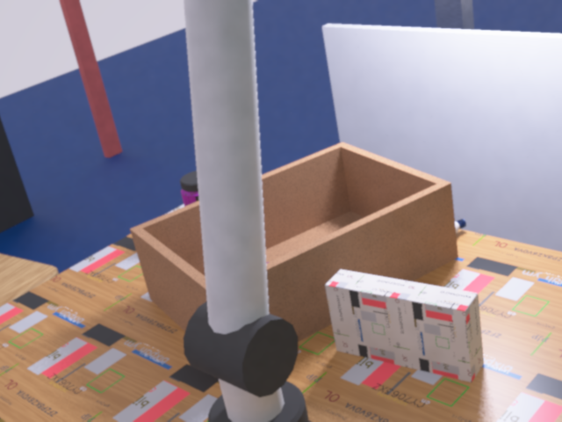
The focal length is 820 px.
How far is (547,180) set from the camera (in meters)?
1.51

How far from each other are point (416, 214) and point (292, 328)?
329 millimetres

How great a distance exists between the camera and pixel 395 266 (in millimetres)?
1120

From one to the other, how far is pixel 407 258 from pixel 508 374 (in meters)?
0.25

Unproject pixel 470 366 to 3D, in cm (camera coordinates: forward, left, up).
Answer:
(91.9, -21.4, -17.5)

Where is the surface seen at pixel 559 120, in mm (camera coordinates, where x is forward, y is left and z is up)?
(1442, -497, 161)

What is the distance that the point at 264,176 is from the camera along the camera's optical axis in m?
1.27

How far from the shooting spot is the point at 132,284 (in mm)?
1287

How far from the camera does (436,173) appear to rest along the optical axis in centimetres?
169.1

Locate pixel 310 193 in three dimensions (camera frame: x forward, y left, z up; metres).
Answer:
(1.319, -0.047, 0.028)

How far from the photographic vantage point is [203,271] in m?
1.25

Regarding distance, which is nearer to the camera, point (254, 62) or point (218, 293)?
point (254, 62)

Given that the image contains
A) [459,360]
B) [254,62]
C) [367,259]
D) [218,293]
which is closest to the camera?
[254,62]

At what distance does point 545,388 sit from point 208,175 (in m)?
0.44

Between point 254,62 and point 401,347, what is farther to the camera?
point 401,347

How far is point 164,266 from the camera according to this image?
1.10m

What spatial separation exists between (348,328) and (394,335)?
0.213 ft

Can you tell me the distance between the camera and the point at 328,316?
1081 mm

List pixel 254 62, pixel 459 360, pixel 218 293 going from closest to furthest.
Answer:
pixel 254 62 < pixel 218 293 < pixel 459 360

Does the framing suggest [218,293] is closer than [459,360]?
Yes

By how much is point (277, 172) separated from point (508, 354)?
1.557 ft

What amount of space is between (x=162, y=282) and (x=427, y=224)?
0.38 meters

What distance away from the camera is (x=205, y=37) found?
2.451 ft
